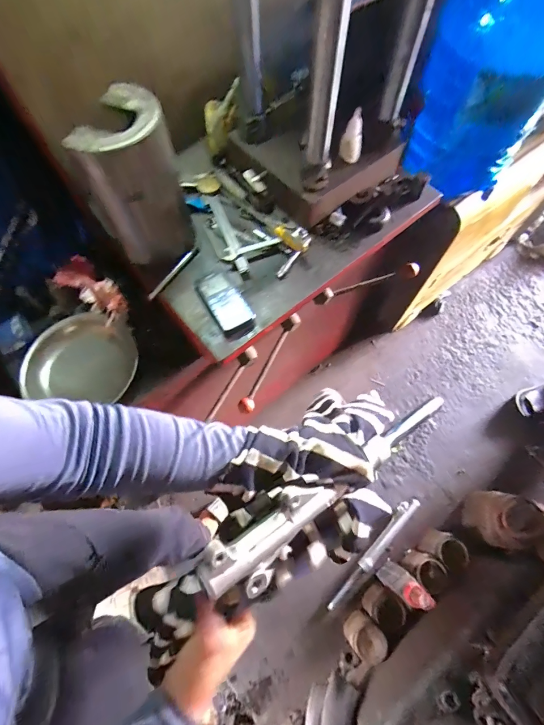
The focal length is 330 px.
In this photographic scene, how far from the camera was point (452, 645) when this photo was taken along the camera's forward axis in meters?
0.820

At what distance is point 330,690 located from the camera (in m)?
0.912

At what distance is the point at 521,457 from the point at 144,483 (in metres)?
1.361

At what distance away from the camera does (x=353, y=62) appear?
72.6cm

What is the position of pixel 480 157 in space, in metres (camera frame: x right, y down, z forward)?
(0.470, -0.464, 0.756)

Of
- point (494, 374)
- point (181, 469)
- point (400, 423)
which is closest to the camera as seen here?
point (181, 469)

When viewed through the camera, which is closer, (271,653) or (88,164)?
(88,164)

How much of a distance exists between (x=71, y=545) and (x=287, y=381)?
0.791 m

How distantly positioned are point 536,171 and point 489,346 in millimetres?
700

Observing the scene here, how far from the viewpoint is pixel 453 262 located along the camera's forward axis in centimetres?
114.9

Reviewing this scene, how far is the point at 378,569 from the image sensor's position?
111.0cm

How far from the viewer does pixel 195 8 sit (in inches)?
22.77

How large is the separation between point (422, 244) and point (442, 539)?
913 millimetres

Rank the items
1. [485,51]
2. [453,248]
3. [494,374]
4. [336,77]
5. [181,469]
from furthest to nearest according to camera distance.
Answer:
[494,374]
[453,248]
[485,51]
[336,77]
[181,469]

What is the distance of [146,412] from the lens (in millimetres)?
372

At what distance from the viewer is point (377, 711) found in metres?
0.805

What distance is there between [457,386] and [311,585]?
94.5 centimetres

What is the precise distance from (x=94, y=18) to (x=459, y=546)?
143.2 cm

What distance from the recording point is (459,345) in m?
1.455

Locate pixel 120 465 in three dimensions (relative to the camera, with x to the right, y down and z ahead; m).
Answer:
(-0.154, 0.105, 0.339)

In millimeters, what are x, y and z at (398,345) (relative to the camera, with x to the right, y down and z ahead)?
(548, -73, 1452)

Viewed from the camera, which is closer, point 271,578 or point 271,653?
point 271,578

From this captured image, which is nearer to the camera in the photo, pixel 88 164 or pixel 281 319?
pixel 88 164
